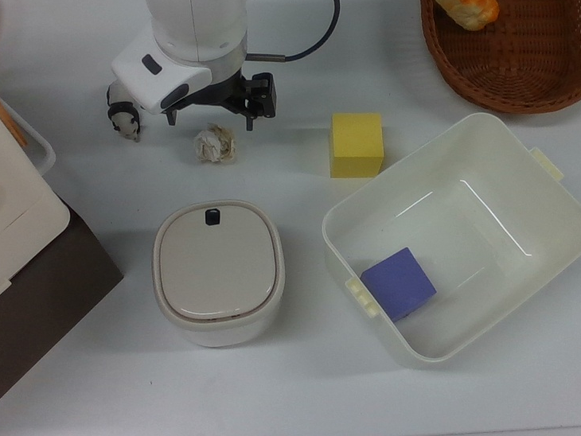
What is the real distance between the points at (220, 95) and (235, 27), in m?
0.111
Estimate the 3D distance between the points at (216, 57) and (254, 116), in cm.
18.0
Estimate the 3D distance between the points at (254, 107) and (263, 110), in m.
0.016
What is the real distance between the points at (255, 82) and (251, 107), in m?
0.052
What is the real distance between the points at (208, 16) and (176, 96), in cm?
11.3
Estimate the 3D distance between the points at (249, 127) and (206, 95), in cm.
13.6
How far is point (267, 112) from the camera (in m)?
0.805
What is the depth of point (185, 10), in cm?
56.7
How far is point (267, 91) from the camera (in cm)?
76.5
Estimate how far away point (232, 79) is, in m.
0.717
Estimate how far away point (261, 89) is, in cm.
76.2
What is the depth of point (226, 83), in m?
0.714
